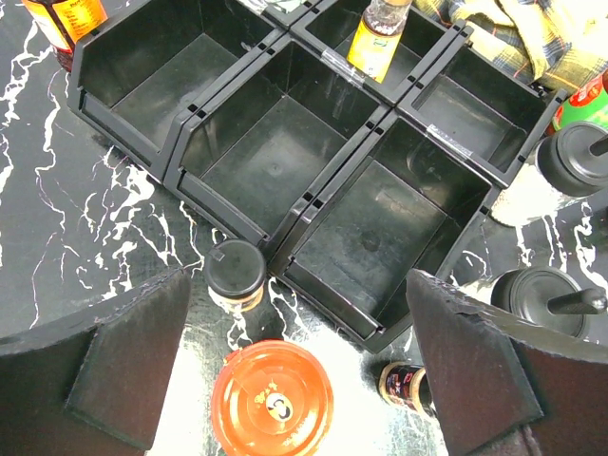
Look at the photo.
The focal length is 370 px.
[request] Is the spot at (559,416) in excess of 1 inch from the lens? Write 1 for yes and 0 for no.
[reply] 1
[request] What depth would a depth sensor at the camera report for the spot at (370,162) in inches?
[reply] around 15.6 inches
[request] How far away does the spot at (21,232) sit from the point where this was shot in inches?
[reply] around 13.1 inches
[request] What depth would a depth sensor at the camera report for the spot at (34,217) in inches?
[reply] around 13.4 inches
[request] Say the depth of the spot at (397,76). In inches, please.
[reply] around 17.1 inches
